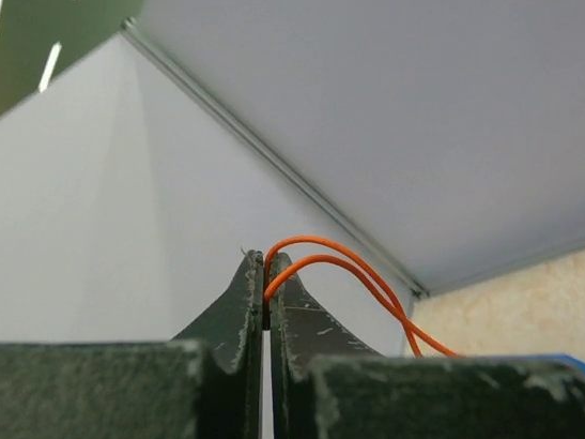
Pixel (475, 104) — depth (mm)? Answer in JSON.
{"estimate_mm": 839}
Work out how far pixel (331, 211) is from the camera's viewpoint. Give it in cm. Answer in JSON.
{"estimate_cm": 113}
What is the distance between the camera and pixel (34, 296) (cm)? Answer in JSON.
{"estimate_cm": 68}
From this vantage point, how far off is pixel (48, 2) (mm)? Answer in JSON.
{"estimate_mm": 2979}
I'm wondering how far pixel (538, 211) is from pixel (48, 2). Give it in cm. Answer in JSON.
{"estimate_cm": 329}
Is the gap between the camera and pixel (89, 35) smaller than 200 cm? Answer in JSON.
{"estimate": false}
